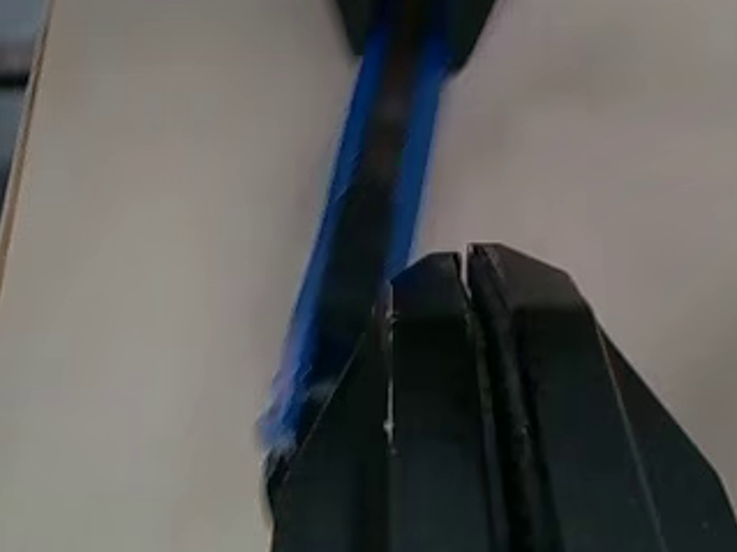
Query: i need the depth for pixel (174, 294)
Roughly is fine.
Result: roughly 15 cm
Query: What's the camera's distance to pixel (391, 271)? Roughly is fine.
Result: roughly 13 cm
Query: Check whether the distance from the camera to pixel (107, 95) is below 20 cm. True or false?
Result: true
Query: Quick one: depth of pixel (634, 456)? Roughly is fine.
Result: roughly 6 cm
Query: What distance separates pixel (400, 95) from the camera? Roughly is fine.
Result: roughly 14 cm
